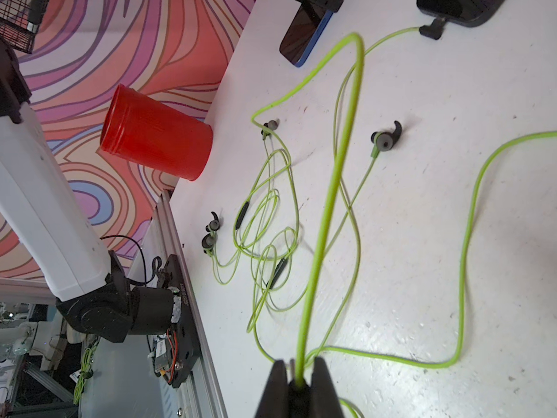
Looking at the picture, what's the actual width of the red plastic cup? 9.8 cm.
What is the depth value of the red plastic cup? 47.4 cm.
